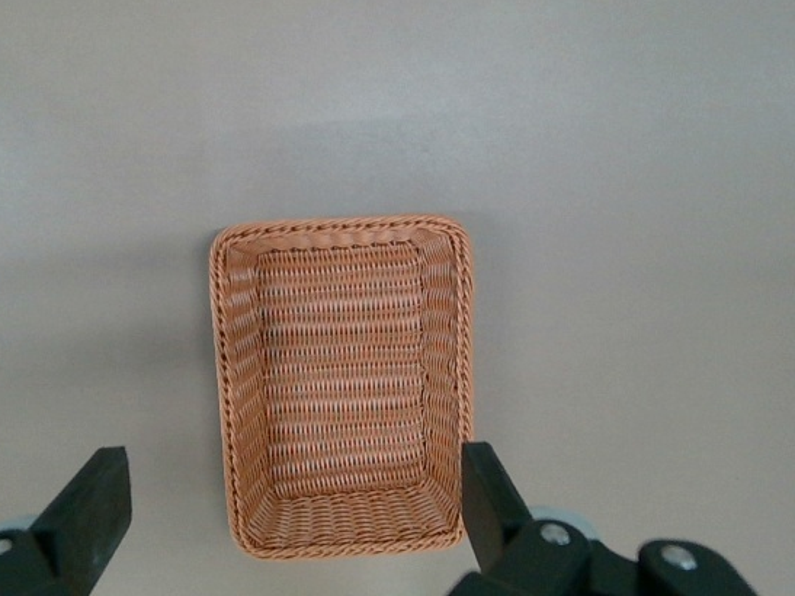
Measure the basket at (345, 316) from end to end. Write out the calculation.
Actual span ≈ 31.7 cm
Edges: (338, 220), (354, 554)
Apparent span = √((354 - 338)² + (554 - 220)²) = 334 px
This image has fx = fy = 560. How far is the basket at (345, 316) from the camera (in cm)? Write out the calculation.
Depth = focal length · actual span / apparent span = 560 · 31.7 / 334 = 53.1 cm
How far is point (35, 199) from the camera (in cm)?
56.6
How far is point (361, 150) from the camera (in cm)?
56.8
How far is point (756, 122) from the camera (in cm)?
57.1
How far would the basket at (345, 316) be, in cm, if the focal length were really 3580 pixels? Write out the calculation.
Depth = focal length · actual span / apparent span = 3580 · 31.7 / 334 = 339.8 cm
